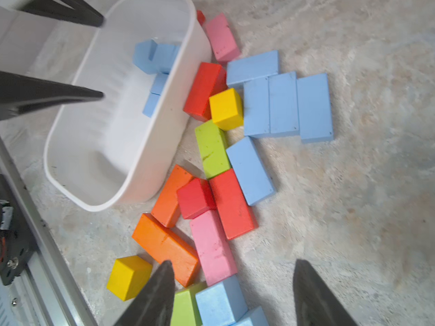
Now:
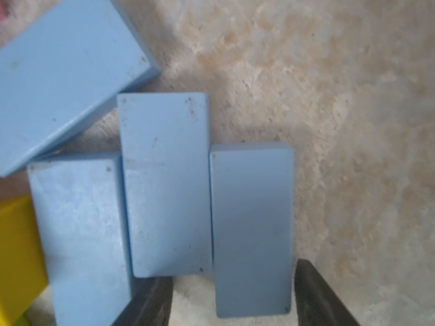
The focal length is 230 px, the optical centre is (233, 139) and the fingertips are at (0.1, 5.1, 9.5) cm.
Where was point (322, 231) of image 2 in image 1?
[351, 103]
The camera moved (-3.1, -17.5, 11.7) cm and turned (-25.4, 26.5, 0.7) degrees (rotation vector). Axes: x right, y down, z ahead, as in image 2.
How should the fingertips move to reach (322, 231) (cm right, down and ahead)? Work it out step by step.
Same point in image 1: (351, 103)
Lens distortion: small
With the camera's turn undone = (351, 103) rotated by (25.4, -26.5, -0.7) degrees = (243, -7)
Disparity in y = -7 - 231 = -238 px
Pixels from centre = -7 - 139 = -146 px
Depth = (focal length · move down - pixels from centre · move ahead) / disparity = (230 · (-17.5) - (-146) · 11.7) / (-238) = (-4025 - (-1708.2)) / (-238) = -2316.8 / (-238) = 9.7 cm
Right of the camera ≈ 3.8 cm
Down from the camera ≈ 3.7 cm
From the fingertips = (right, down, depth) - fingertips = (3.8, 3.7, 9.7) - (0.1, 5.1, 9.5) = (3.7, -1.4, 0.2) cm
Is that point where the fingertips would close? maybe
